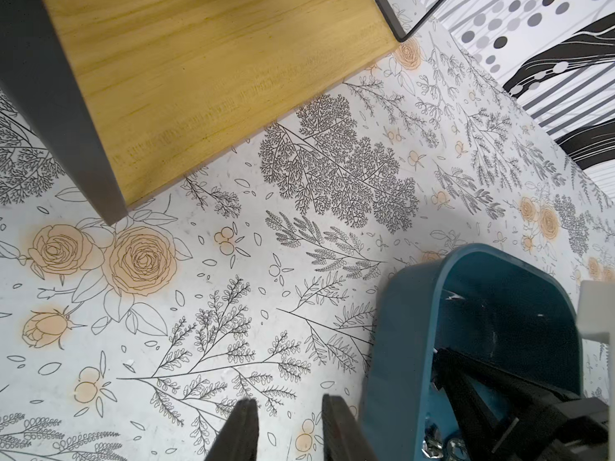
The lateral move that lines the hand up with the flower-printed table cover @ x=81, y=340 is 11 cm to the left.
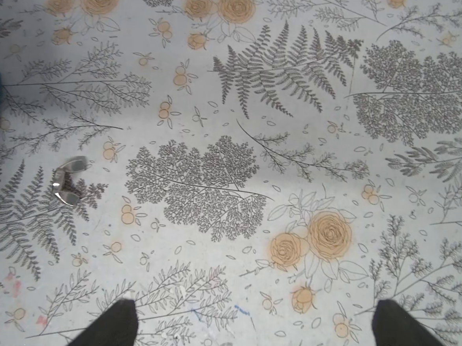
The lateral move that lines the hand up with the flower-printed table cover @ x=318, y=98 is 6 cm to the right.
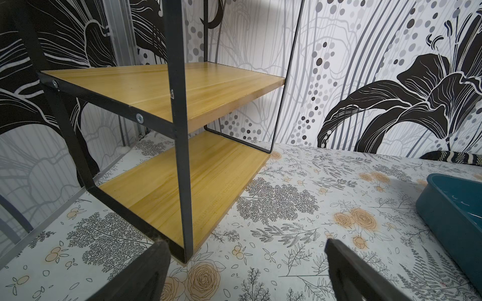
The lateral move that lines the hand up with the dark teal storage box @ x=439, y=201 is 33 cm to the right.
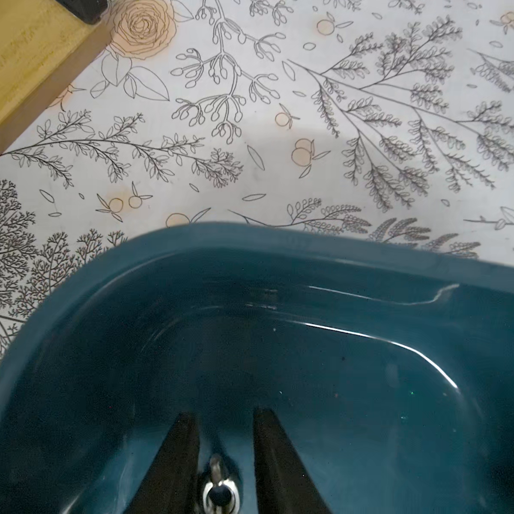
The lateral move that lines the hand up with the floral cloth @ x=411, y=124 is 9 cm to the right.
